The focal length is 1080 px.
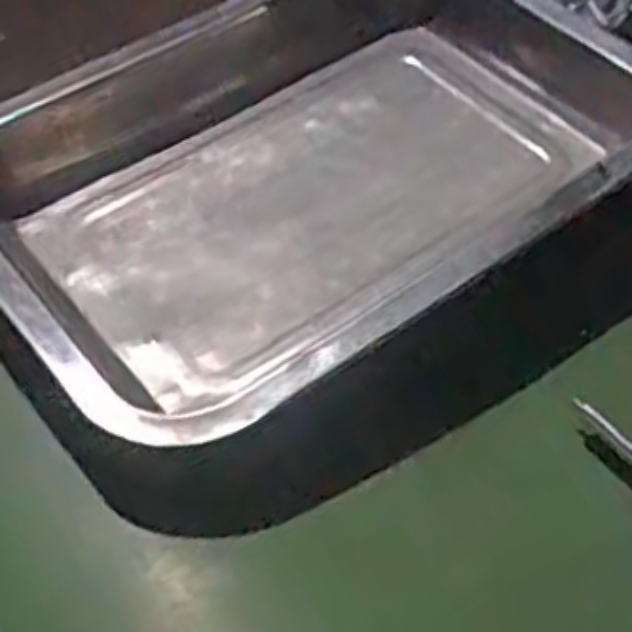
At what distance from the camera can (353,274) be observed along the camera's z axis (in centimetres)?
41.6

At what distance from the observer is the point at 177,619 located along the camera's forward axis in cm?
56.1

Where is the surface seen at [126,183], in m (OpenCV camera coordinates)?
(-0.077, -0.055, 0.452)

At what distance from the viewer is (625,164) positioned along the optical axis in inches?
15.09

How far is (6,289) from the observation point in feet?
1.240

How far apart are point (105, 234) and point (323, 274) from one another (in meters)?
0.091

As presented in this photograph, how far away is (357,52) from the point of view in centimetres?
49.1

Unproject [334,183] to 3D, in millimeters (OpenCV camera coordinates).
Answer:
(8, -56, 451)

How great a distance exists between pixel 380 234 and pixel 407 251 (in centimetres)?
1.5

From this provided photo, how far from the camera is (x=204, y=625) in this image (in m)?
0.567

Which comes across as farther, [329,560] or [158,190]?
[329,560]

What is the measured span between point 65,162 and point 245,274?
9.0 centimetres

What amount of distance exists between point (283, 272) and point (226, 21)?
4.84 inches

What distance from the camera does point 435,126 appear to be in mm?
463

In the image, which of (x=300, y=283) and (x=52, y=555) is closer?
(x=300, y=283)

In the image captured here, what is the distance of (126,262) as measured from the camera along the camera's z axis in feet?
1.408

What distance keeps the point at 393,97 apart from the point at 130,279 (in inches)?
5.72

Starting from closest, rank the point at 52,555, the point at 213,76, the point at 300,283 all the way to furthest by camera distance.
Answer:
the point at 300,283 < the point at 213,76 < the point at 52,555

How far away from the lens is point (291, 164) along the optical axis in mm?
456

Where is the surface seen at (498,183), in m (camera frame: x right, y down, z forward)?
(0.075, -0.055, 0.437)

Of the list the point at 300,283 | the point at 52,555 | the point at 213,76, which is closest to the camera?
the point at 300,283

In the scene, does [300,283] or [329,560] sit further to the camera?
[329,560]

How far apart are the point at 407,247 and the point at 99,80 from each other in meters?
0.146
